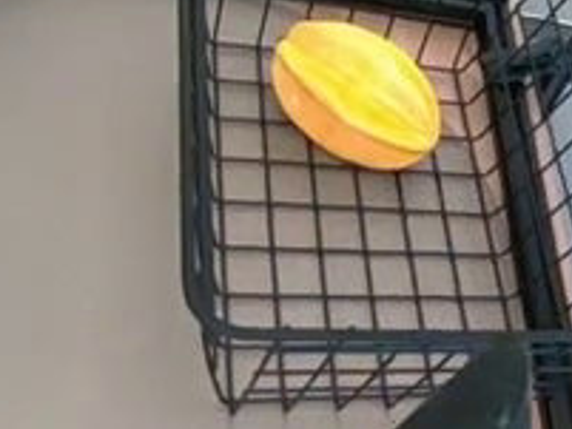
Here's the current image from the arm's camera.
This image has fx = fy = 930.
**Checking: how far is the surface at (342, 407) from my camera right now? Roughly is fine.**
46 cm.

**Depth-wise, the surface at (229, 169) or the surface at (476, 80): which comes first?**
The surface at (229, 169).

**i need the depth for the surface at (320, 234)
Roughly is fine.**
52 cm.

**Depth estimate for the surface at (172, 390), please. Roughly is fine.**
45 cm.

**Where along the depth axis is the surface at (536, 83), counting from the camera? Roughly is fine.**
59 cm.

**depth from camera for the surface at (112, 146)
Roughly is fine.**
53 cm.

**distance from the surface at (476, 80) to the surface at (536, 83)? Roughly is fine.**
4 cm.

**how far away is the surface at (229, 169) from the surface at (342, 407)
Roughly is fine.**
15 cm.

